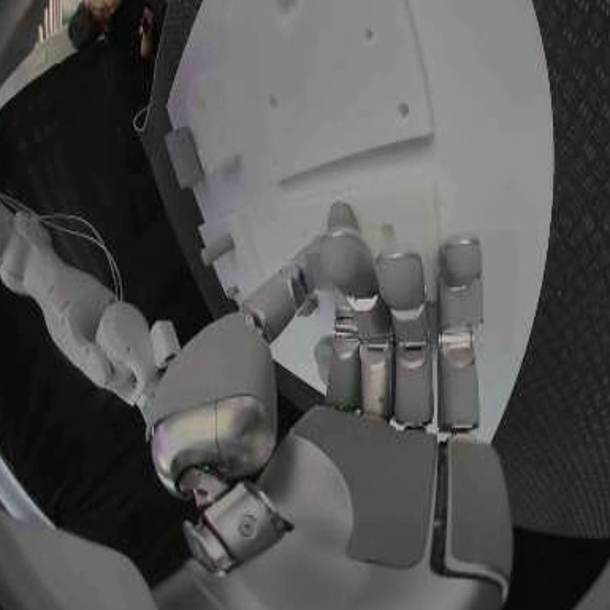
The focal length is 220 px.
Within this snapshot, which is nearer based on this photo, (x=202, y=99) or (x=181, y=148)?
(x=202, y=99)

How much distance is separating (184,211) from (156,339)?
0.742ft

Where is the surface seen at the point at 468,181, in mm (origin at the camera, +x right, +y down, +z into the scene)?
(71, -43, 69)

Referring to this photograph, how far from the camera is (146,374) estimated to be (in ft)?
0.821

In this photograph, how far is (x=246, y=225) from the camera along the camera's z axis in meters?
0.207

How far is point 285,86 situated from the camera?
9.8 cm

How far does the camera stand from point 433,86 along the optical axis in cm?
5.9

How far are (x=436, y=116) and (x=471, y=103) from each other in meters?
0.016

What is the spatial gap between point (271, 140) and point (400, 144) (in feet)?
0.279

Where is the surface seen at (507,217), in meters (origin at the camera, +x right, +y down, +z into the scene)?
(0.088, -0.029, 0.062)

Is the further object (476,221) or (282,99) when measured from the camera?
(282,99)

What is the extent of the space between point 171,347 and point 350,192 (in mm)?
291

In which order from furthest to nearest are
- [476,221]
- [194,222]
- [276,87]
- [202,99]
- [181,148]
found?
[194,222], [181,148], [202,99], [276,87], [476,221]

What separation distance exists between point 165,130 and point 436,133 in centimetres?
42.5

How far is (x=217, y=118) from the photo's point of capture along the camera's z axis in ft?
0.471

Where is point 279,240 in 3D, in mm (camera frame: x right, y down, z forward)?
(-23, -45, 182)

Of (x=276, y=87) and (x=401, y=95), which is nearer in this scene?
(x=401, y=95)

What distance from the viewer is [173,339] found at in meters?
0.280

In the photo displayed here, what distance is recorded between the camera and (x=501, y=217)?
6.5 centimetres

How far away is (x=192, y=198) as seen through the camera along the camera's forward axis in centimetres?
32.0

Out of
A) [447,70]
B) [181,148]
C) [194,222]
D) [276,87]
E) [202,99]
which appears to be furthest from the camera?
[194,222]

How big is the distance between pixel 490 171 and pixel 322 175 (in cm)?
9.4

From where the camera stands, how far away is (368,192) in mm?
99
